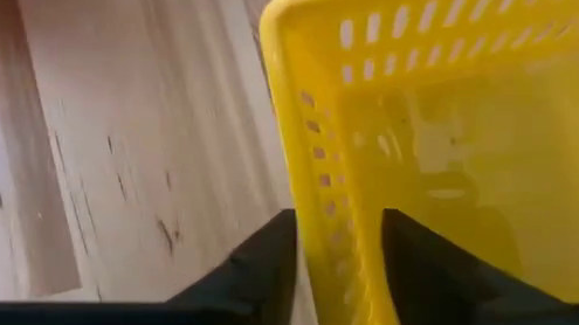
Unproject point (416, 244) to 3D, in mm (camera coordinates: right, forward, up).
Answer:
(27, 80, -18)

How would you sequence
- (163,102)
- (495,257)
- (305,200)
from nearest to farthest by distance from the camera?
1. (305,200)
2. (495,257)
3. (163,102)

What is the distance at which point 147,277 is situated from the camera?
14.6 cm

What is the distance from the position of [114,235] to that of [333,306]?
102 millimetres

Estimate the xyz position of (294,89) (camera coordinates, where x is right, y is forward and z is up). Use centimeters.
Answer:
(0.1, 8.7, 1.7)

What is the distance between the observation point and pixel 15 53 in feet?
0.520

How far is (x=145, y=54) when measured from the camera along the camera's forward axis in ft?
0.497

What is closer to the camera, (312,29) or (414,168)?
(312,29)

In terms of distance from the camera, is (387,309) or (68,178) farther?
(68,178)

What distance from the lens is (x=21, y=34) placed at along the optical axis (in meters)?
0.159

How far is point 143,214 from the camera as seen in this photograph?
5.81 inches

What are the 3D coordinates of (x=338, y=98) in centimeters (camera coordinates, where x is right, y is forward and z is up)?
(1.8, 13.4, 2.3)

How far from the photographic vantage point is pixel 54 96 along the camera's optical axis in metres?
0.155

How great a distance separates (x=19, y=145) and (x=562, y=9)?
19.8cm

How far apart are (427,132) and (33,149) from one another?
152 mm

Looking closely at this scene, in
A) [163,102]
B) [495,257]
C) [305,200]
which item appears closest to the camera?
[305,200]

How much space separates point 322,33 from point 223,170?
0.222 feet

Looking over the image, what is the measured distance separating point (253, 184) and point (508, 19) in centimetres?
9.9

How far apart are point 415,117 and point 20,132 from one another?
6.07 inches

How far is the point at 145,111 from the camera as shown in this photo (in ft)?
0.492

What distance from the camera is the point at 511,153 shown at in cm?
12.8

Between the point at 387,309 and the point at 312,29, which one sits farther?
the point at 387,309

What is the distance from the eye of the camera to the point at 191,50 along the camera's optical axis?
0.149m
